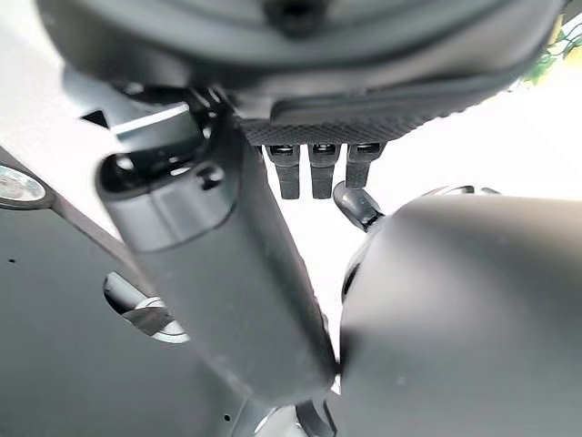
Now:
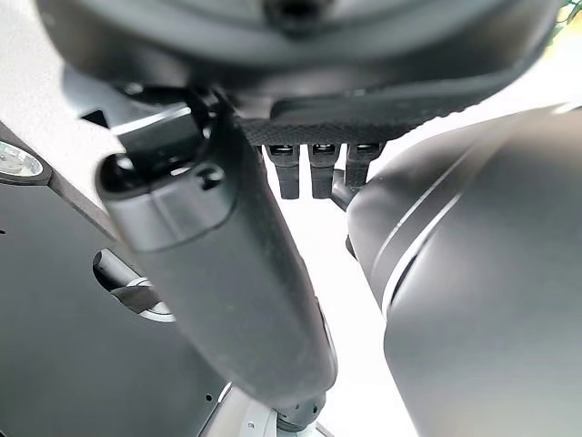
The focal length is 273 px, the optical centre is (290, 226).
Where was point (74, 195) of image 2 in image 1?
[77, 217]
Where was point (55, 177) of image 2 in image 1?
[58, 201]
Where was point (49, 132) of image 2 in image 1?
[51, 155]
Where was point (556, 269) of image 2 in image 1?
out of view
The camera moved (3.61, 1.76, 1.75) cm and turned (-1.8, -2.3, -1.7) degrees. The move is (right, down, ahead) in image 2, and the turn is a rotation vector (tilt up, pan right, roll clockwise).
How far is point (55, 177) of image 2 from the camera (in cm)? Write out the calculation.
Same point in image 1: (58, 201)
Lens distortion: small
With the camera's turn undone = (58, 201) rotated by (1.8, 2.3, 1.7) degrees = (76, 187)
Disparity in x = 76 - 55 = 21 px
Pixels from centre = 76 - 290 = -214 px
Depth = (focal length · move right - pixels from centre · move ahead) / disparity = (273 · 3.61 - (-214) · 1.75) / 21 = (985.53 - (-374.5)) / 21 = 1360.03 / 21 = 64.8 cm
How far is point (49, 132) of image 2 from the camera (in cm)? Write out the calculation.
Same point in image 1: (51, 155)
Lens distortion: small
With the camera's turn undone = (51, 155) rotated by (1.8, 2.3, 1.7) degrees = (70, 142)
Disparity in x = 70 - 49 = 21 px
Pixels from centre = 70 - 290 = -220 px
Depth = (focal length · move right - pixels from centre · move ahead) / disparity = (273 · 3.61 - (-220) · 1.75) / 21 = (985.53 - (-385)) / 21 = 1370.53 / 21 = 65.3 cm
